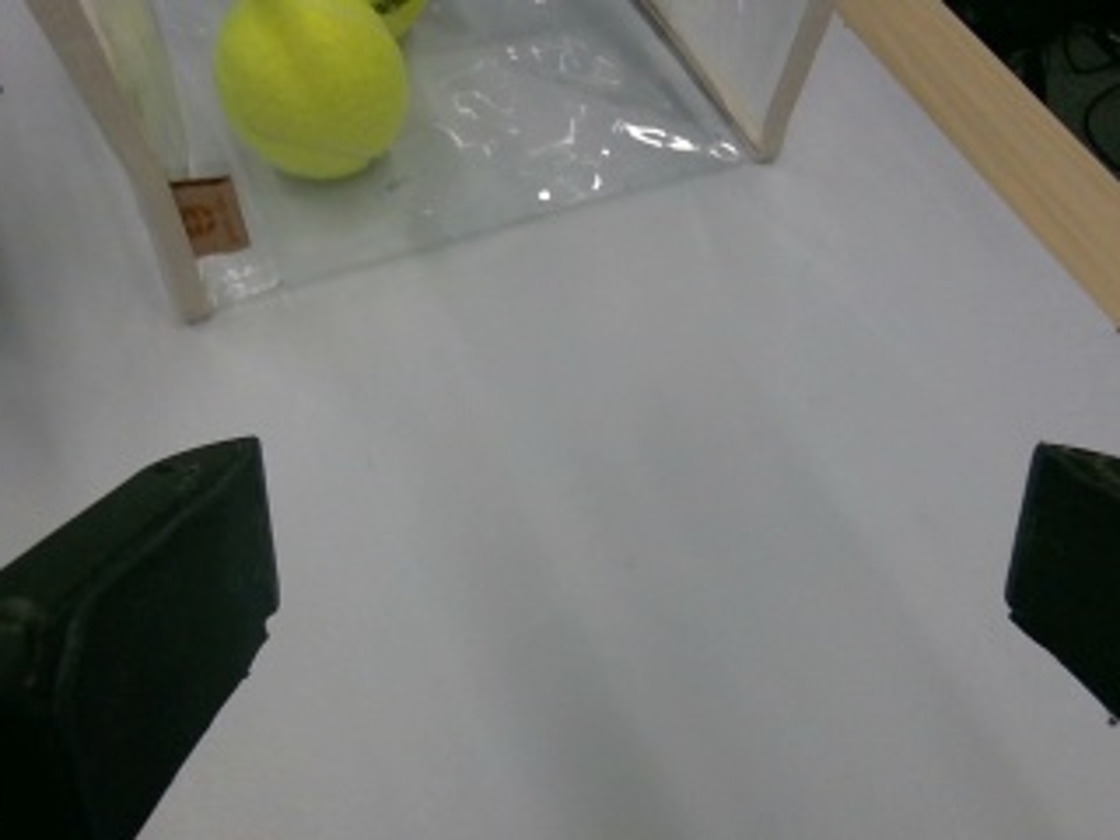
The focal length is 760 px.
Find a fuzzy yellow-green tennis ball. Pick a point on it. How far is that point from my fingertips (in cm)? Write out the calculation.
Where the fingertips would meet: at (636, 463), depth: about 11.2 cm
Fuzzy yellow-green tennis ball: at (313, 75), depth: about 25.8 cm
Forward = object depth - fingertip depth = 25.8 - 11.2 = 14.6 cm
Right of the fingertips: about -9.8 cm
Down from the fingertips: about -12.4 cm
Straight-line distance = sqrt(forward^2 + right^2 + down^2) = sqrt(14.6^2 + (-9.8)^2 + (-12.4)^2) = 21.5 cm
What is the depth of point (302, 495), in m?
0.242
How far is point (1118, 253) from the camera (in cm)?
36.3
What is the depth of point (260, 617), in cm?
8.5
